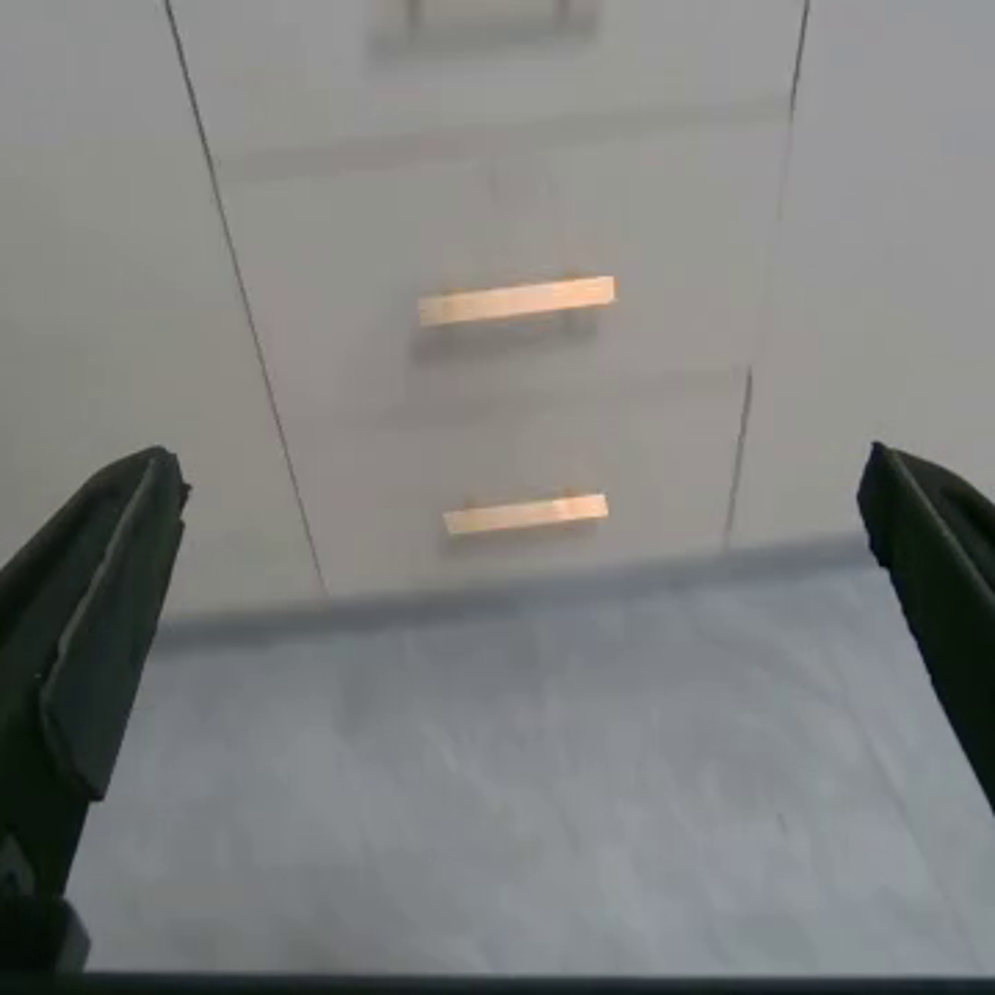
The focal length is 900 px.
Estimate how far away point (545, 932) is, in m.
0.733
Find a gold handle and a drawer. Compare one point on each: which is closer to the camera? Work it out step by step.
Gold handle: at (509, 302), depth: about 67.0 cm
Drawer: at (319, 73), depth: about 55.9 cm
Comparison: 55.9 < 67.0
Closer: drawer
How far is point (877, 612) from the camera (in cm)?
92.0
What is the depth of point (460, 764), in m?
0.850
